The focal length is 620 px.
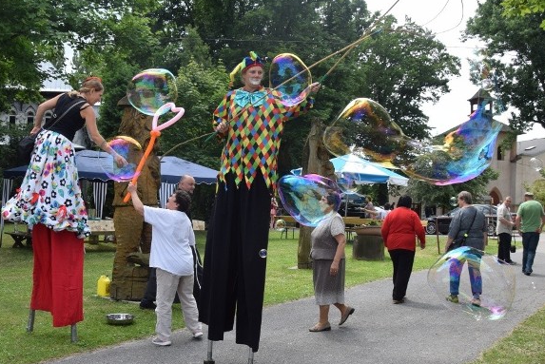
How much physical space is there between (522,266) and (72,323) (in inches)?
443

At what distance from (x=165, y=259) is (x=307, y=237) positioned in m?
8.18

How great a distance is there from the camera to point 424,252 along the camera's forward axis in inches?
798

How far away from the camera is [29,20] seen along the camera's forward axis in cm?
1579

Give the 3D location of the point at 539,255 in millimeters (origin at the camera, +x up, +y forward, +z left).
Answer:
(-2251, 19041, -8214)

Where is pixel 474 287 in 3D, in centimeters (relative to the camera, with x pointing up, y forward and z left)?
(-122, 718, -234)

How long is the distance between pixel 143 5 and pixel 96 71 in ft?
19.3

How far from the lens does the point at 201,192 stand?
35.9 meters

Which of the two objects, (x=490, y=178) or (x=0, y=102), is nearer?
(x=0, y=102)

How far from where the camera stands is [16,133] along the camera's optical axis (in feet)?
138

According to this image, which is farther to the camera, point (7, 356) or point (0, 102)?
point (0, 102)

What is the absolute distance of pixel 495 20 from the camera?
120ft

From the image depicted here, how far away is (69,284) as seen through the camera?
647 cm

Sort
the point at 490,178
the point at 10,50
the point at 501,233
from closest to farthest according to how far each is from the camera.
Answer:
1. the point at 501,233
2. the point at 10,50
3. the point at 490,178

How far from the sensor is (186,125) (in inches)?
1090

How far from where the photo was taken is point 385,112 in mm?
7361

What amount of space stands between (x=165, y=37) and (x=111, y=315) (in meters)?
33.0

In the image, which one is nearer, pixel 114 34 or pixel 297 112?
pixel 297 112

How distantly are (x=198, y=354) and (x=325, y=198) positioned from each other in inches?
96.8

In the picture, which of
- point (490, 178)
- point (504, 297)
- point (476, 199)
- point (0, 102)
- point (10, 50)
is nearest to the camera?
point (504, 297)

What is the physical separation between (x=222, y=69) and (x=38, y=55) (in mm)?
13726

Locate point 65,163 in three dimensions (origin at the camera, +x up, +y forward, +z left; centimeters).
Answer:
(18, 632, 209)

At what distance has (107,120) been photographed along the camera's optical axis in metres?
33.9
